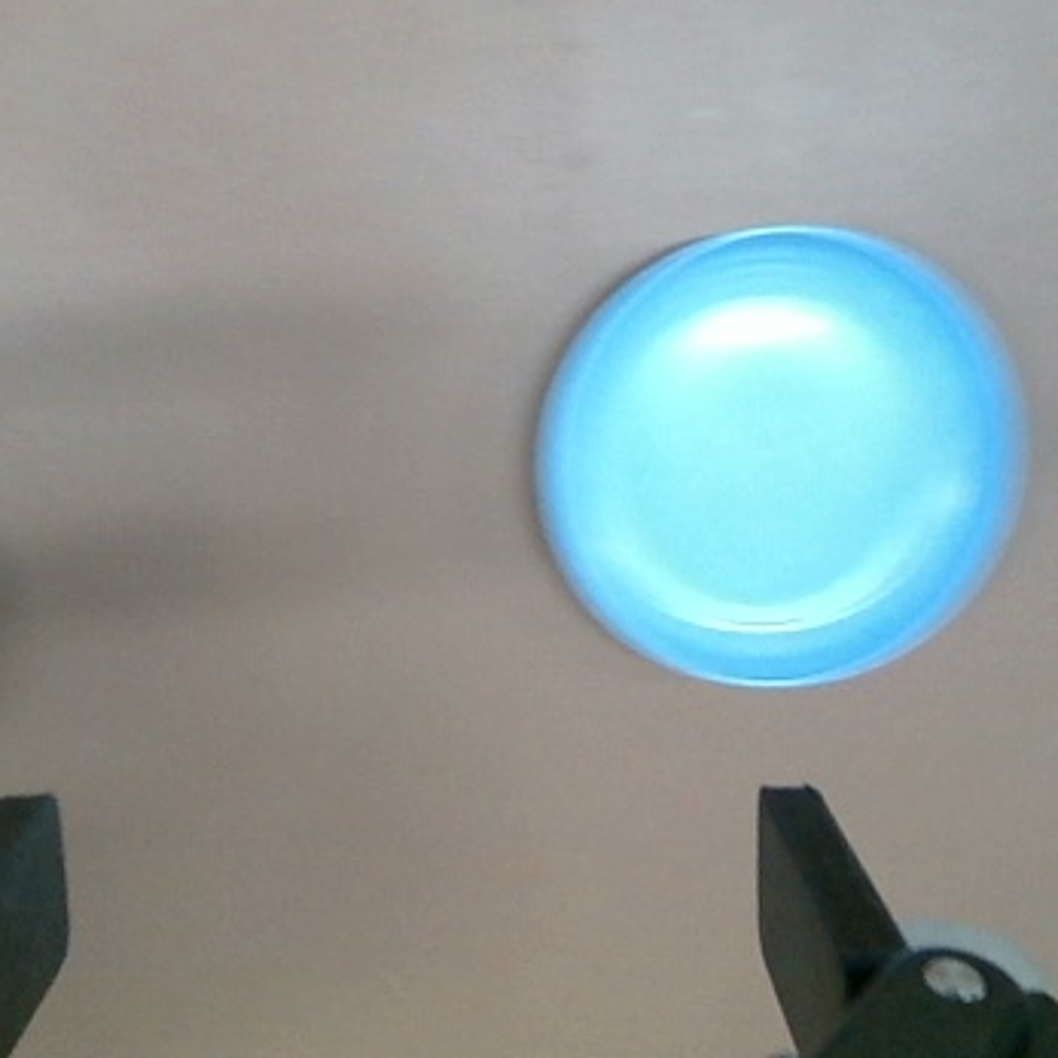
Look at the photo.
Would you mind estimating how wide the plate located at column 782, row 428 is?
21.2 cm

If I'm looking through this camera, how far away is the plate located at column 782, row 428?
51.5 cm

